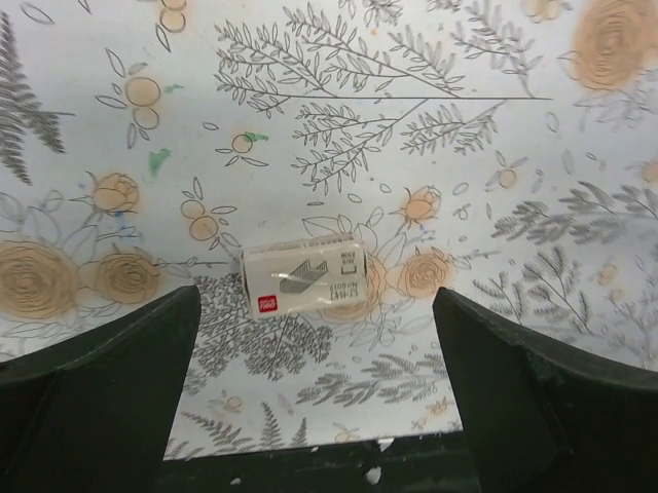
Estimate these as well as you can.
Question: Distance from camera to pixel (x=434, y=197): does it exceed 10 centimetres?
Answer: yep

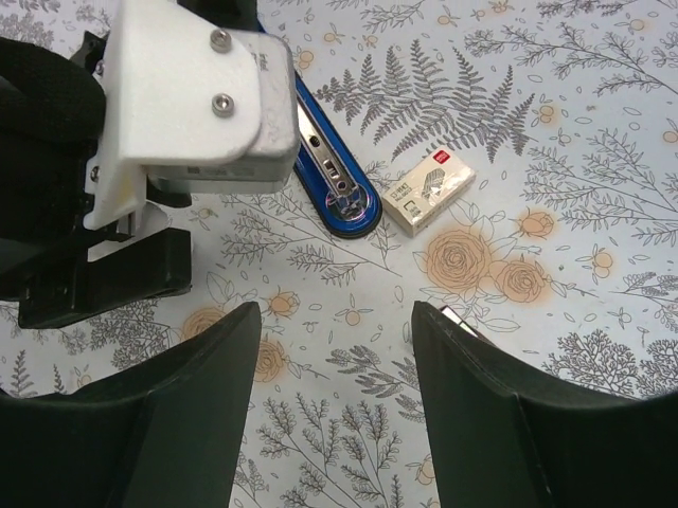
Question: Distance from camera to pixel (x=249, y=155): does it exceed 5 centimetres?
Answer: yep

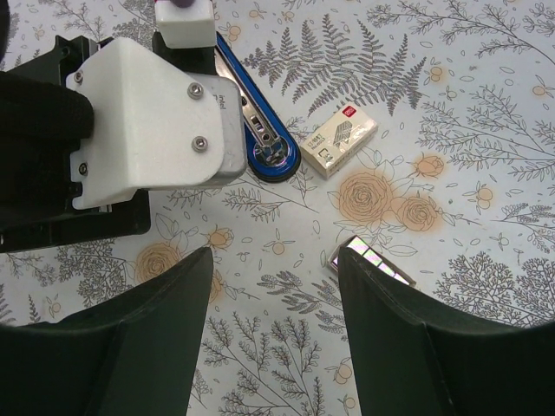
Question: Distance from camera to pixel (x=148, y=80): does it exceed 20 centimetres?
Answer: nope

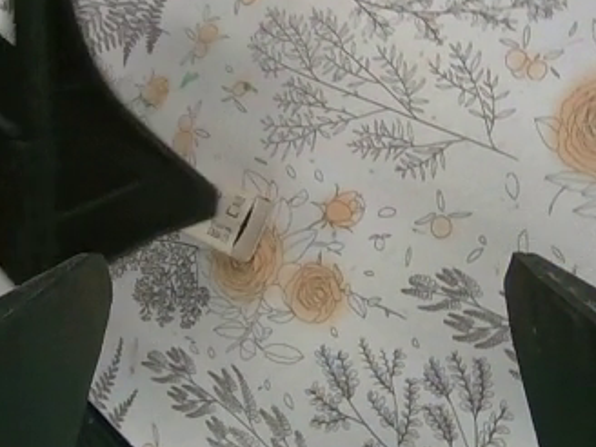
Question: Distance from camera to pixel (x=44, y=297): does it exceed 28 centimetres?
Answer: nope

